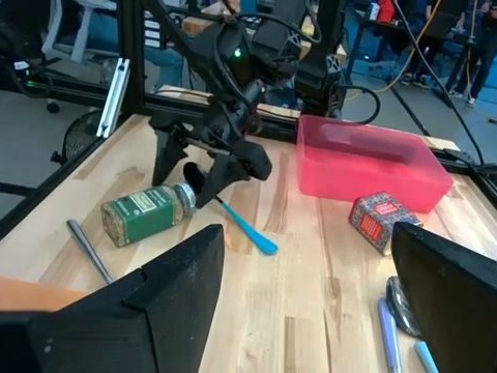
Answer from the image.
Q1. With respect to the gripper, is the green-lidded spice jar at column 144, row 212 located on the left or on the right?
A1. Left.

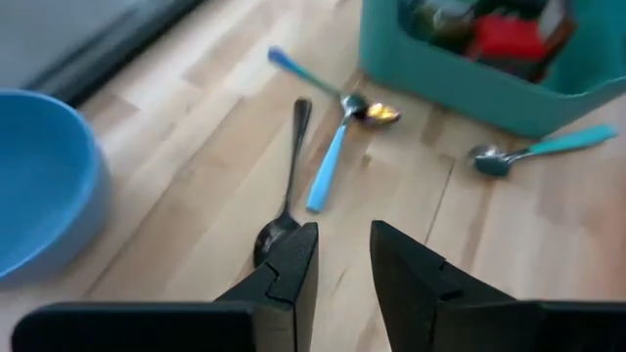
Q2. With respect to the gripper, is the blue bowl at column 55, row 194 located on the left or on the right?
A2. Left.

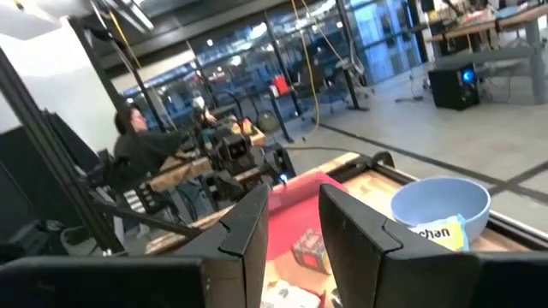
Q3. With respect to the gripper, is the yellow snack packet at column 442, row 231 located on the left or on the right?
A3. Right.

